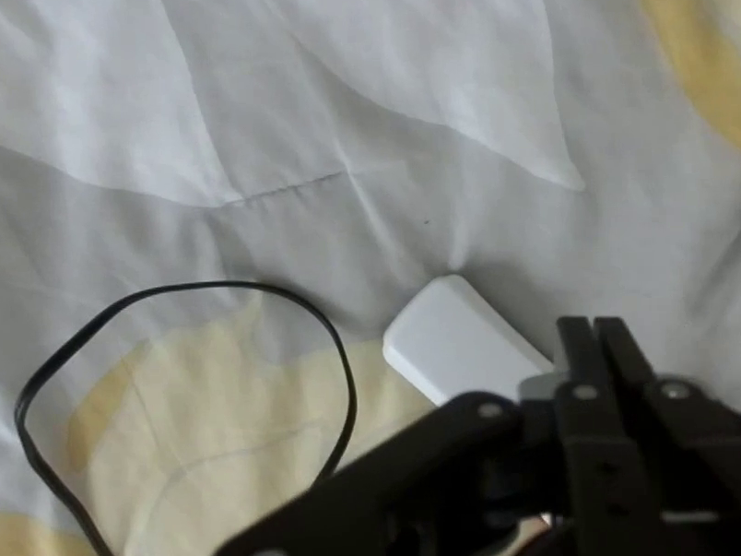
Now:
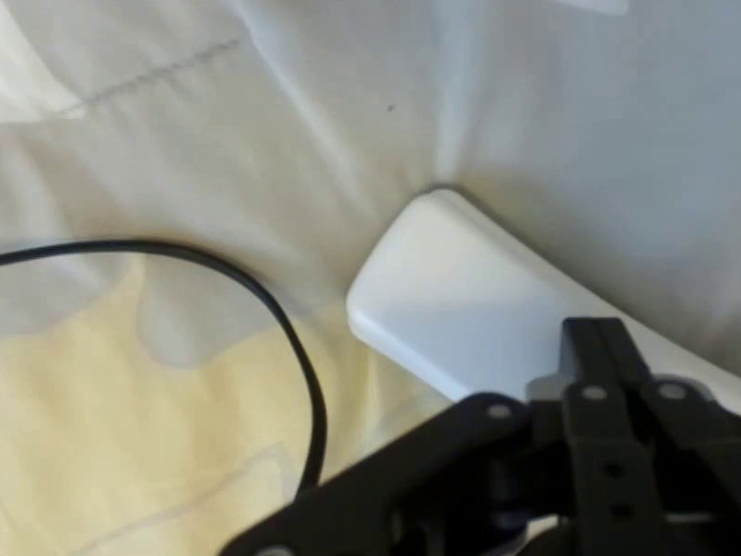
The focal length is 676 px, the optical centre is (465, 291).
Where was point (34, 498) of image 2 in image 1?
[172, 426]
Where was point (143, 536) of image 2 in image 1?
[232, 461]
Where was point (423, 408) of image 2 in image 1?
[417, 411]
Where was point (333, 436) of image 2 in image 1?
[359, 421]
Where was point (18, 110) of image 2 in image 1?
[207, 198]
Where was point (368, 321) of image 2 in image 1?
[395, 352]
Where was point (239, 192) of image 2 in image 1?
[326, 262]
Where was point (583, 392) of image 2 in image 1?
on the gripper
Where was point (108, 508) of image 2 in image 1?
[214, 440]
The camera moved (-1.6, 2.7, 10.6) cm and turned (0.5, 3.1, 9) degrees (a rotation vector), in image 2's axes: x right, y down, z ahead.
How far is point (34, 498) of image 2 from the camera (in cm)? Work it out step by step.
Match in image 1: (172, 426)
Lens distortion: small
Corrected for the turn = (172, 426) rotated by (-0.5, -3.1, -9) degrees = (153, 484)
Parallax in x = 153 - 34 = 119 px
Pixels from centre = 153 - 465 = -312 px
Depth = (focal length * move right - pixels from centre * move ahead) / parallax = (676 * (-1.6) - (-312) * 10.6) / 119 = (-1081.6 - (-3307.2)) / 119 = 2225.6 / 119 = 18.7 cm
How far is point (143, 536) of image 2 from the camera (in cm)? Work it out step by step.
Match in image 1: (232, 461)
Lens distortion: small
Corrected for the turn = (232, 461) rotated by (-0.5, -3.1, -9) degrees = (221, 509)
Parallax in x = 221 - 143 = 78 px
Pixels from centre = 221 - 465 = -244 px
Depth = (focal length * move right - pixels from centre * move ahead) / parallax = (676 * (-1.6) - (-244) * 10.6) / 78 = (-1081.6 - (-2586.4)) / 78 = 1504.8 / 78 = 19.3 cm
